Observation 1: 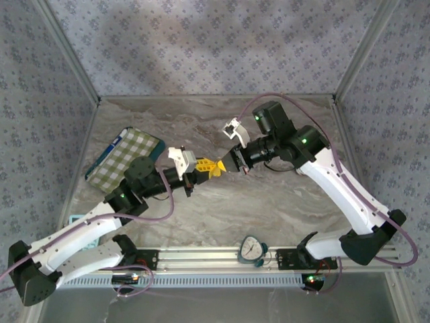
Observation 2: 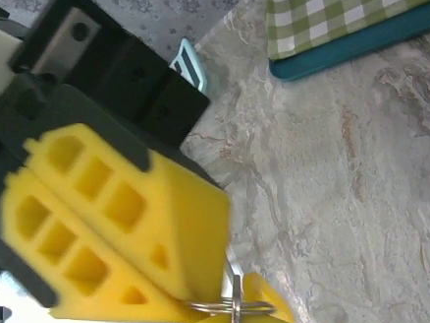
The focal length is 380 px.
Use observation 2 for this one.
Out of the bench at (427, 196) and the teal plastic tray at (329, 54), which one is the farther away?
The teal plastic tray

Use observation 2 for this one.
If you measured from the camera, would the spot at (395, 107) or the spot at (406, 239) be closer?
The spot at (406, 239)

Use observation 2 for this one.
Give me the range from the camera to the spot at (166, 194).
3.6 in

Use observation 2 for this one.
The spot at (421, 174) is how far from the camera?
15.1 in

